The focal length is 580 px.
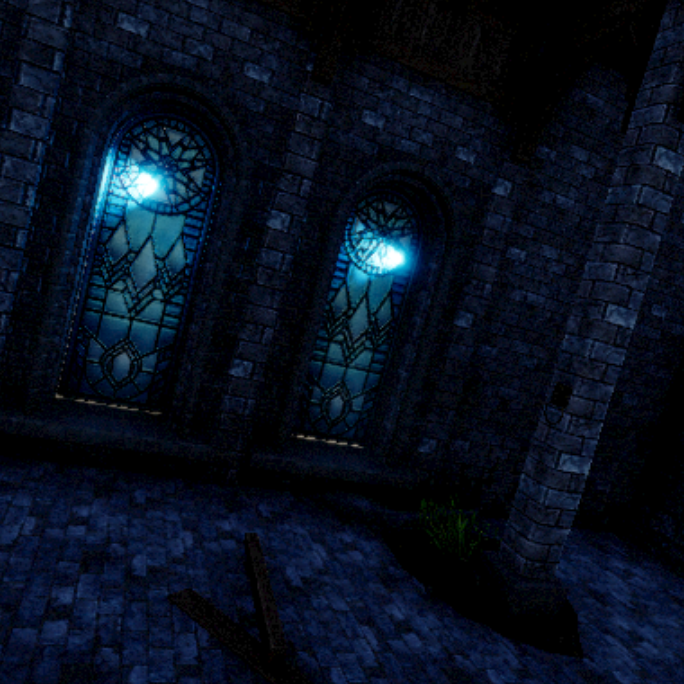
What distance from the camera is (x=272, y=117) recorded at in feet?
23.2

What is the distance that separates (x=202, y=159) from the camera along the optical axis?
7.28m

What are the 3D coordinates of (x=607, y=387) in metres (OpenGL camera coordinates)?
(2.74, -0.47, -5.92)

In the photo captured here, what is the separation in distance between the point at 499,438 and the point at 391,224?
12.3 feet

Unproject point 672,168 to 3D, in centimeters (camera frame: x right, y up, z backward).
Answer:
(327, 172, -570)

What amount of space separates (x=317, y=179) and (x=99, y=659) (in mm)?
5654

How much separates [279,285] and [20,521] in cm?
385

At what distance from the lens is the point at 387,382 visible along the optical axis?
8.57 metres

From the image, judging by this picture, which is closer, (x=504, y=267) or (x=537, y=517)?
(x=537, y=517)

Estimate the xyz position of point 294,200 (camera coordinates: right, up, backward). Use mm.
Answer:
(-597, 1790, -7280)

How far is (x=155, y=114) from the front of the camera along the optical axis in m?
7.02

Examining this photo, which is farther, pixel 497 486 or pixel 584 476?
pixel 497 486

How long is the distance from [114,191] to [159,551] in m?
4.24

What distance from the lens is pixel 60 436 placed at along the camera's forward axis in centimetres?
657

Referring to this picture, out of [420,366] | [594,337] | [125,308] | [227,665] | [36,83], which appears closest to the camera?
[227,665]

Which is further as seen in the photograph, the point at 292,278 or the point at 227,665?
the point at 292,278

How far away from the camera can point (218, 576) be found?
544 centimetres

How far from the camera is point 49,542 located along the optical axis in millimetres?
5254

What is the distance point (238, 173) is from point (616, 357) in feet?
15.4

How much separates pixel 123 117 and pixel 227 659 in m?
5.70

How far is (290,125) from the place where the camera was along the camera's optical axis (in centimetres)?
717

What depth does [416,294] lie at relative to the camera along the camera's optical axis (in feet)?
27.7

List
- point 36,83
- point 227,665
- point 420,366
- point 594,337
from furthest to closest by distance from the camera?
point 420,366
point 36,83
point 594,337
point 227,665
